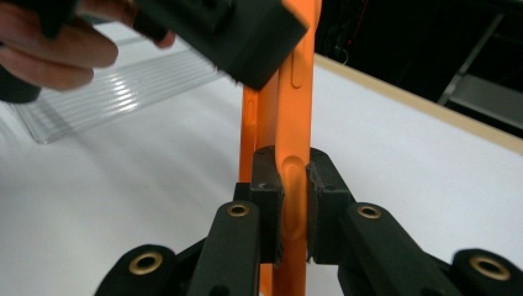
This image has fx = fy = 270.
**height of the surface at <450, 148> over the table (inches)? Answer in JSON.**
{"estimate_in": 0.0}

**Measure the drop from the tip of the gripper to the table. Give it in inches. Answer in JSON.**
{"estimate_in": 3.9}

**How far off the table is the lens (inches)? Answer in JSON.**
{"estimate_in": 6.9}

